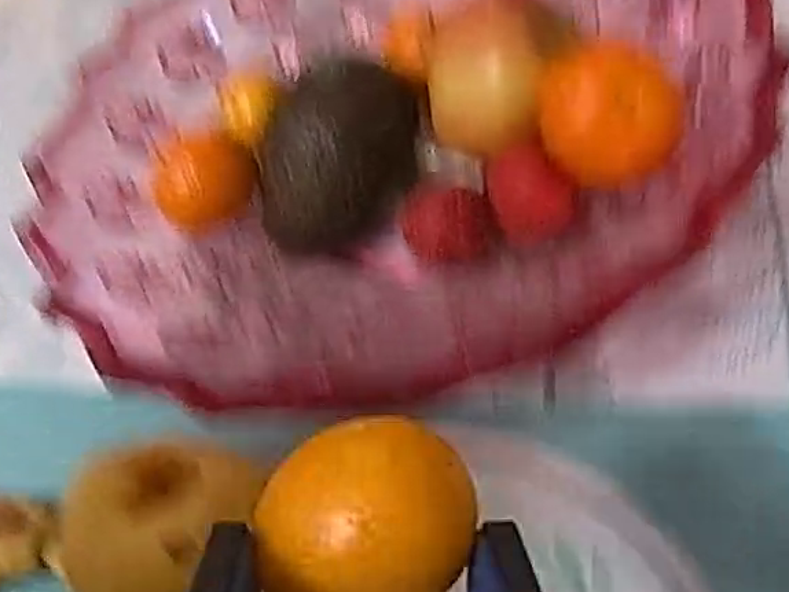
Would it be a mistake to say the larger orange at <362, 524> is bigger than the avocado?
yes
Would the larger orange at <362, 524> overhang the gripper more than the avocado does?
no
If a loop walks image rows from top to bottom, which of the larger orange at <362, 524> or the avocado does it hit last?
the larger orange
